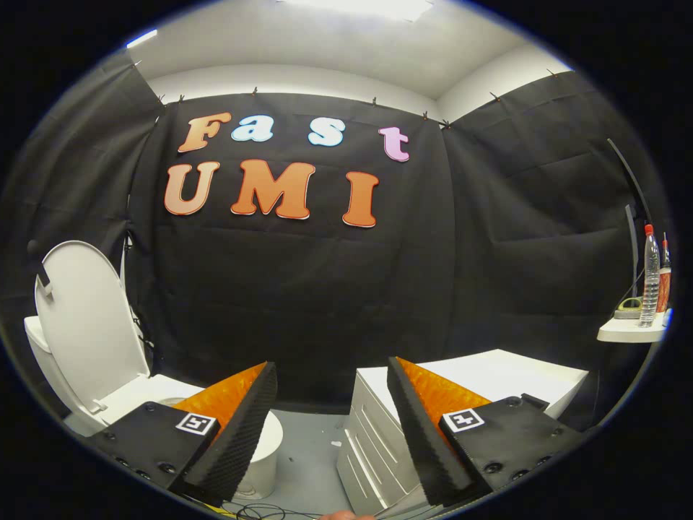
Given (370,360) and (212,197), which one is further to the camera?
(370,360)

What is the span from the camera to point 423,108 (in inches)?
59.48

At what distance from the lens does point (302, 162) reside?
1.196 metres

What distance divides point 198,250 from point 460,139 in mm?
1900

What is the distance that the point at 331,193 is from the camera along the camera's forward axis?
122.1cm

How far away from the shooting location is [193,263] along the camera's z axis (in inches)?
43.10

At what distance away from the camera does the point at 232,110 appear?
1.172 m

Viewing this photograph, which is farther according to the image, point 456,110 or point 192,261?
point 456,110

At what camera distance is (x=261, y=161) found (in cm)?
114.6

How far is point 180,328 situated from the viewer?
1104mm

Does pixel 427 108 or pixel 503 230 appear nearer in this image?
pixel 503 230

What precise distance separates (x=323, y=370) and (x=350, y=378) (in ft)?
0.600

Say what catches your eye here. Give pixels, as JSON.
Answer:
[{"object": "pale ceiling", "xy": [313, 50]}, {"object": "white toilet lid", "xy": [89, 318]}, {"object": "grey floor", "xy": [313, 448]}, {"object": "red cap", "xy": [649, 230]}]

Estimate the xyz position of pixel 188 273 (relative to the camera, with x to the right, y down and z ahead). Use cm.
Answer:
(-86.4, 7.6, 109.5)

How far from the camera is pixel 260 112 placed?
47.38 inches

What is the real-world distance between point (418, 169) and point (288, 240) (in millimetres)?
951

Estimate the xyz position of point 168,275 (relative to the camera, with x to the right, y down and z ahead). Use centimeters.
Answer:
(-101.6, 9.1, 107.9)

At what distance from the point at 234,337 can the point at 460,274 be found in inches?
55.29
